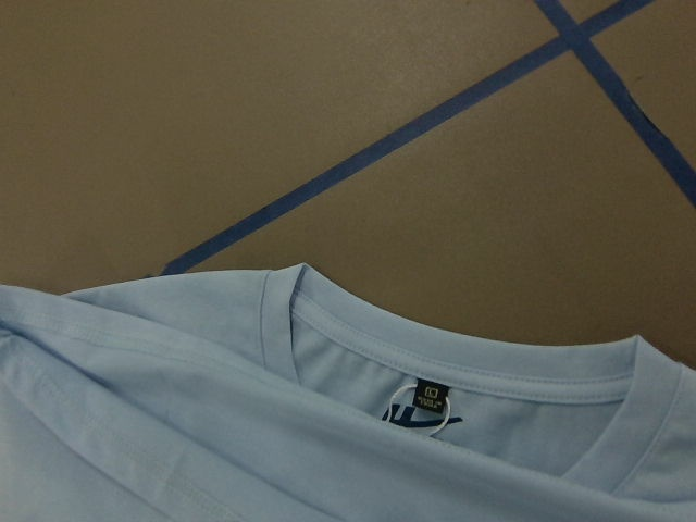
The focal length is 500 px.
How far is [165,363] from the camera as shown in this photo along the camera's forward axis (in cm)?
27.3

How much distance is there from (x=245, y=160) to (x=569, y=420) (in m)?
0.214

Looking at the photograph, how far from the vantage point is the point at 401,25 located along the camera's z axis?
0.949ft

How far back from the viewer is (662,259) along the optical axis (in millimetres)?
227

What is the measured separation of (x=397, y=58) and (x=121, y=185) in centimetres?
18.2

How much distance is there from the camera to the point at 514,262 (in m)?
0.242

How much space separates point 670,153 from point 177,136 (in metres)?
0.265

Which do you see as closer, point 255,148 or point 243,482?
point 243,482

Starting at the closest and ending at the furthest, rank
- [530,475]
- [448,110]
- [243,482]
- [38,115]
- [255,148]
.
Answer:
[530,475] < [243,482] < [448,110] < [255,148] < [38,115]

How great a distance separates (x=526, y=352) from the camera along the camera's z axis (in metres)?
0.231

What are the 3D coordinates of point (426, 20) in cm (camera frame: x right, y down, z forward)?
(4.4, -13.6, 28.6)

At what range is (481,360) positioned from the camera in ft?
0.773

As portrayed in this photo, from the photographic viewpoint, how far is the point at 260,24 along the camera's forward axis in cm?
31.3

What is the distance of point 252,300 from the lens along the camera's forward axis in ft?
0.883

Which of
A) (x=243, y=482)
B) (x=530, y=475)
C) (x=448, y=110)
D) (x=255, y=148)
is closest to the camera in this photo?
(x=530, y=475)

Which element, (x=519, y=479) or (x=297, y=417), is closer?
(x=519, y=479)

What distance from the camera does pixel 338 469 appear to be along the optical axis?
240 millimetres

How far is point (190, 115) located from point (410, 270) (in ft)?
0.546

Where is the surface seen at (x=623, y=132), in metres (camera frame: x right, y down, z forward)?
(0.133, -0.062, 0.244)

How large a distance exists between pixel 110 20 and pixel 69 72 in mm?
46

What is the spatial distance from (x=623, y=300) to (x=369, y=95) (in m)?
0.168

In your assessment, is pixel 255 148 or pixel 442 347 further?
pixel 255 148

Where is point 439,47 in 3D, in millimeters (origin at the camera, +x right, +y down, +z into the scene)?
(50, -118, 280)
